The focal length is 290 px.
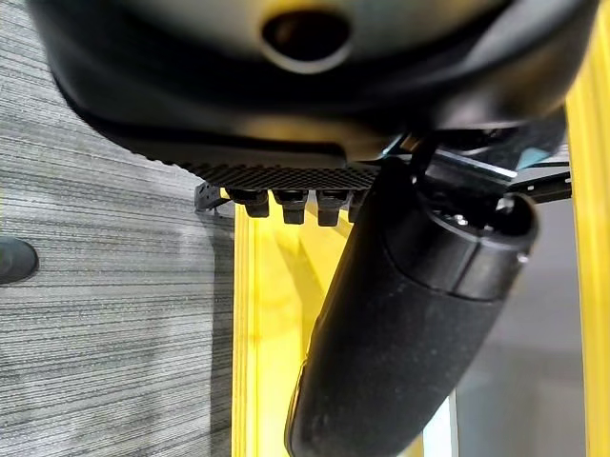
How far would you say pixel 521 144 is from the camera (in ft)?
0.20

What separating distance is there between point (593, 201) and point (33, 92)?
652 mm

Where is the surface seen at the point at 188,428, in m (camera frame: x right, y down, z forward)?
(-0.227, 0.331, 0.507)

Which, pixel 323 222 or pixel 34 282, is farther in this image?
pixel 34 282

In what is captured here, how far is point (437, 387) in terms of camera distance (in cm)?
7.3

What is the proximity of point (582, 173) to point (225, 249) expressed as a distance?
541mm

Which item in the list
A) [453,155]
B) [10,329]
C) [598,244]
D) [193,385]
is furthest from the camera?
[193,385]

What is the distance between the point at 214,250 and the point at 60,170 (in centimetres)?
26.0

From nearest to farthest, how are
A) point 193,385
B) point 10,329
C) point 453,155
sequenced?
point 453,155, point 10,329, point 193,385

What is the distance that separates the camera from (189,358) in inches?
20.43

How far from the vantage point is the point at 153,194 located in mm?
508

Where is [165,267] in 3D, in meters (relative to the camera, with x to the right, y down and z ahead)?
(-0.268, 0.047, 0.509)

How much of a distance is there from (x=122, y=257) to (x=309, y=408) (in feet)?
1.62

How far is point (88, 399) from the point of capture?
424mm

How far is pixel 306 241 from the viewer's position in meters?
0.48

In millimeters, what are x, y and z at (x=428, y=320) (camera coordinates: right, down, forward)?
(25, 18, 65)

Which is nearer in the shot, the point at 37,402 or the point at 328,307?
the point at 328,307

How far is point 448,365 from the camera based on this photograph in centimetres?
7.1

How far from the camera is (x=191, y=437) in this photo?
509mm

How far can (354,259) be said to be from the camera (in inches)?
2.83

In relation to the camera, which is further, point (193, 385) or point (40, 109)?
point (193, 385)

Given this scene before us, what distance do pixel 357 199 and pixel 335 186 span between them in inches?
2.01

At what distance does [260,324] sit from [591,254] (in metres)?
0.36
